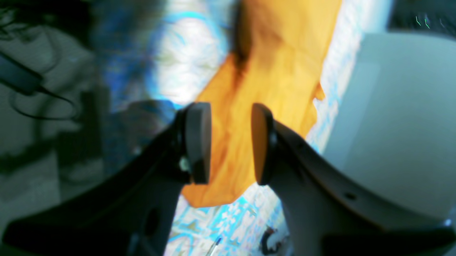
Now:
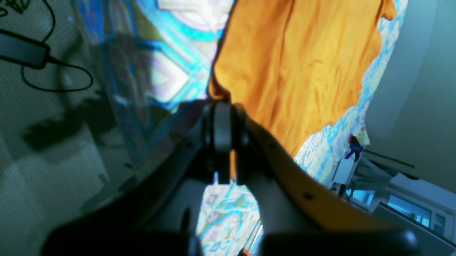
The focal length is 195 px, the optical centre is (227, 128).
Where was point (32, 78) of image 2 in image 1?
[19, 103]
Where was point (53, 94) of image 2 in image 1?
[33, 120]
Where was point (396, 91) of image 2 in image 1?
[339, 157]
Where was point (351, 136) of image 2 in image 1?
hidden
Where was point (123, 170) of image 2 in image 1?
hidden
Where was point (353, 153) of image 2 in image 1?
hidden
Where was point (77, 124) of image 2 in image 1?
[44, 150]
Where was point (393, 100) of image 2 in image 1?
[337, 164]
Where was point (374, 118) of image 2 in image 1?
hidden
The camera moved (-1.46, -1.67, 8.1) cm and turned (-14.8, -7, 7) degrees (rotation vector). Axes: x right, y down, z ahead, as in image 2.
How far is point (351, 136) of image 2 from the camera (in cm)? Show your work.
In image 1: hidden, so can't triangulate
Depth by eye ≈ 70.4 cm
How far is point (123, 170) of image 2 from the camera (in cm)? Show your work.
In image 1: hidden, so can't triangulate
Depth by eye ≈ 98.7 cm
